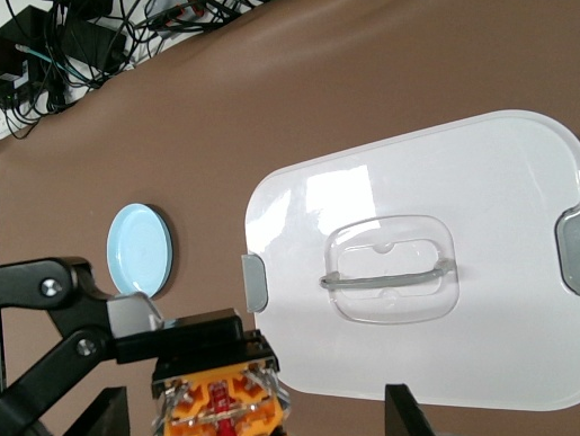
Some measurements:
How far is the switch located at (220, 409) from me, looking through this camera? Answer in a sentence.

The camera is 115 mm from the switch located at (220, 409).

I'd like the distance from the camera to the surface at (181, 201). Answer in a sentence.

That's 769 mm.

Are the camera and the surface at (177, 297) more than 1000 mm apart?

No.

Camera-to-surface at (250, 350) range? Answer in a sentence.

It's 121 mm away.

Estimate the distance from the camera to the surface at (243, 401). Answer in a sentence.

Its depth is about 116 mm.

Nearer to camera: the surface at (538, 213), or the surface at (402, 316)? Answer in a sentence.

The closer one is the surface at (538, 213).

